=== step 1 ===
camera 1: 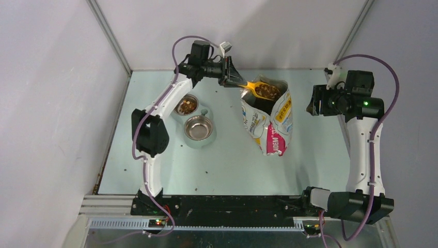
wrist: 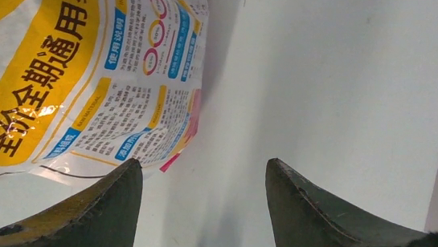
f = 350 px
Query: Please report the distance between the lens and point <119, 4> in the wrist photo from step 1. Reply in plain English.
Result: The camera is 187 millimetres from point <119, 4> in the wrist photo from step 1.
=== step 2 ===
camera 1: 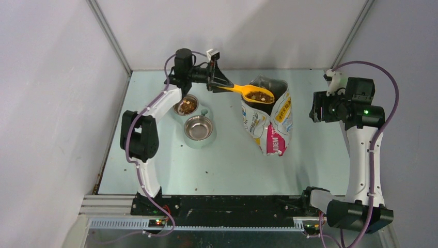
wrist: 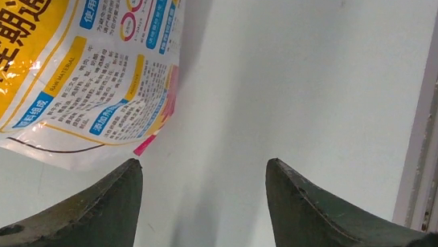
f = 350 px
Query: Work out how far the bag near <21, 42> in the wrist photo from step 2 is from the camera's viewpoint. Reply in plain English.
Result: 164 millimetres.
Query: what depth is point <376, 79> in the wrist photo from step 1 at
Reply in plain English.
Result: Looks like 395 millimetres.
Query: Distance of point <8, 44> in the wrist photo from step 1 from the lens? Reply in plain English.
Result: About 150 millimetres.
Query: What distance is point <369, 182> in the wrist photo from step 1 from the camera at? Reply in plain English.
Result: Estimated at 404 millimetres.
